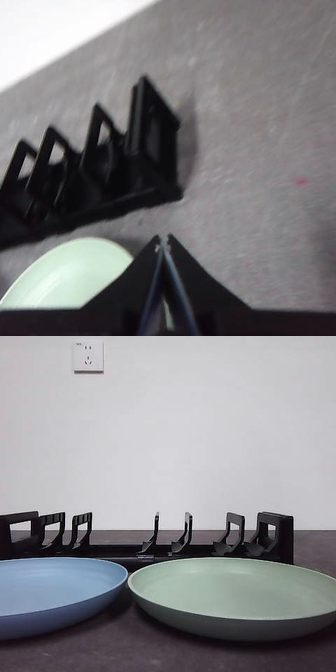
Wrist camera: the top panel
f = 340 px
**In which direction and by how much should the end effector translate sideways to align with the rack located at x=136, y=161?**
Estimate: 2.4 centimetres left.

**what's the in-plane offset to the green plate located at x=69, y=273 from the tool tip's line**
Jog 9.7 centimetres left and 14.6 centimetres down.

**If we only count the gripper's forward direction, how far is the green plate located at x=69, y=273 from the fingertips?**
17.6 centimetres.

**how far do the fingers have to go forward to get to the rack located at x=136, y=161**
16.7 centimetres or so.

